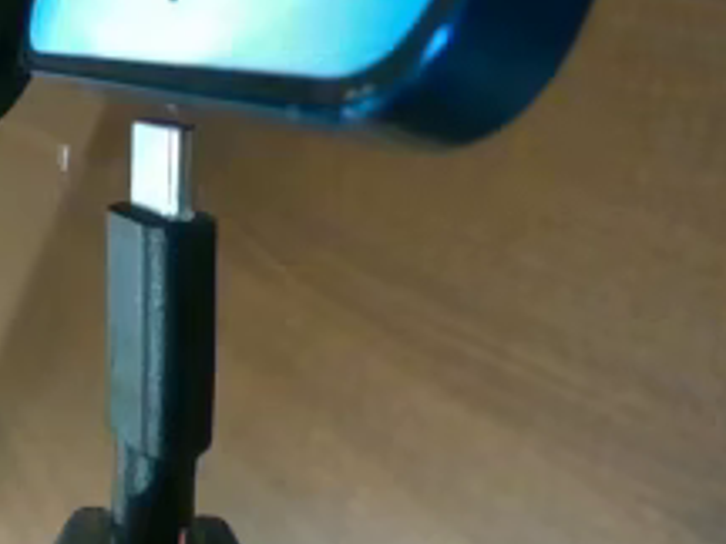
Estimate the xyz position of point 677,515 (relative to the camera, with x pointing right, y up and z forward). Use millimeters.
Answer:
(103, -81, 402)

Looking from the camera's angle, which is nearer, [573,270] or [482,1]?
[482,1]

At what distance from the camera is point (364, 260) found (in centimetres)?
57.1

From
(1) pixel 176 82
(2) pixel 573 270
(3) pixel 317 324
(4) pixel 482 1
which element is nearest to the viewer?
(4) pixel 482 1

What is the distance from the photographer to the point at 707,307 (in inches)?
16.42

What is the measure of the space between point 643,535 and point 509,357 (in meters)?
0.10

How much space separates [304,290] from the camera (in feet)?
1.98

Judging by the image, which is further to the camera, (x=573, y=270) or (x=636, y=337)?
(x=573, y=270)

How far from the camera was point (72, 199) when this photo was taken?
885mm

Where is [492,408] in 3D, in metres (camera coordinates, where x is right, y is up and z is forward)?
(0.051, -0.056, 0.478)

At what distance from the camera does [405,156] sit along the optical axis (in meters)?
0.57

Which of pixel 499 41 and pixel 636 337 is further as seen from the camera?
pixel 636 337

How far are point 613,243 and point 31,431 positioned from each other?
51.2 cm

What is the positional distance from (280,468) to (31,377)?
340 millimetres

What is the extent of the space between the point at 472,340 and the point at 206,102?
1.422ft

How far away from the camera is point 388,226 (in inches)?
22.26

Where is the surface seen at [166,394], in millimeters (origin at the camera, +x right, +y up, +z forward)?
(-16, -10, 89)

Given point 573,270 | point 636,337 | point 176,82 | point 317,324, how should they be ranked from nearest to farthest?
point 176,82 → point 636,337 → point 573,270 → point 317,324

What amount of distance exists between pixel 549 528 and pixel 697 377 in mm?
80

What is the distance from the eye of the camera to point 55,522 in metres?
0.73

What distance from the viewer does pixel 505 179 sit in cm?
51.3

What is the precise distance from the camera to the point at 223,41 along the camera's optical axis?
0.07 meters

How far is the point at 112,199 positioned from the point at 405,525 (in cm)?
42.3
